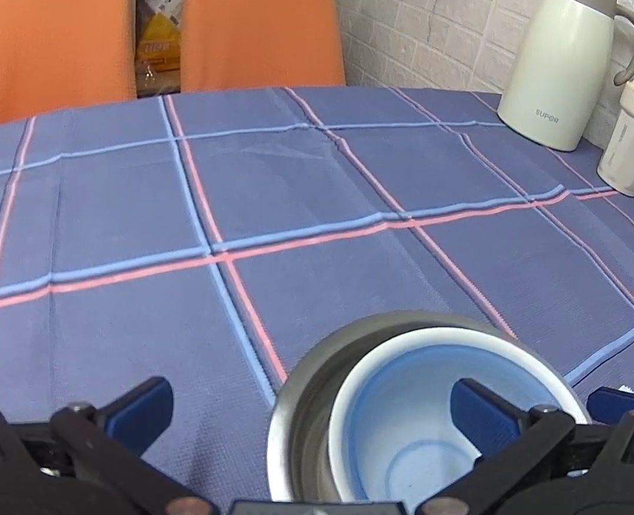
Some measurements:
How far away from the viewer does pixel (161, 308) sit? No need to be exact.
234 millimeters
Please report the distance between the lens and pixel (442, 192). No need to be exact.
373 millimeters
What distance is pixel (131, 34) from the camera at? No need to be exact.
714 millimeters
